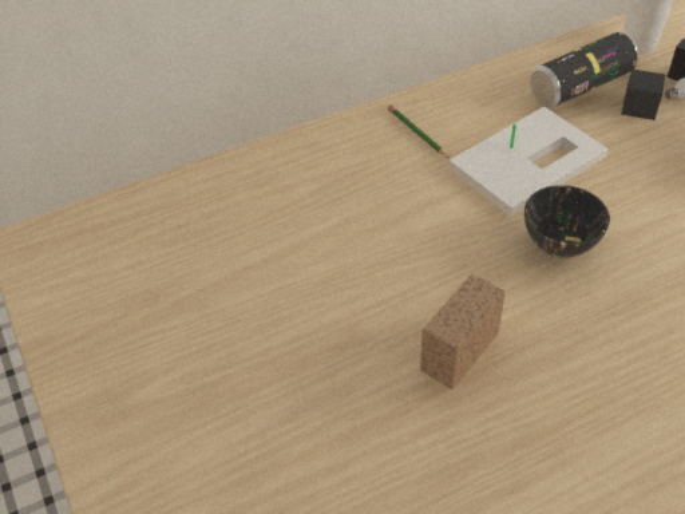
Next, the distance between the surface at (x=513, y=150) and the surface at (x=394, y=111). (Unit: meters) 0.159 m
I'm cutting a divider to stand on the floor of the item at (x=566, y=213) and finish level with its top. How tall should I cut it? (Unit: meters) 0.041 m
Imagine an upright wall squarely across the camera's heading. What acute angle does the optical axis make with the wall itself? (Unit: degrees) 42°
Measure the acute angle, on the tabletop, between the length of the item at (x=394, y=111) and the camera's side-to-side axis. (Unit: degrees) 56°
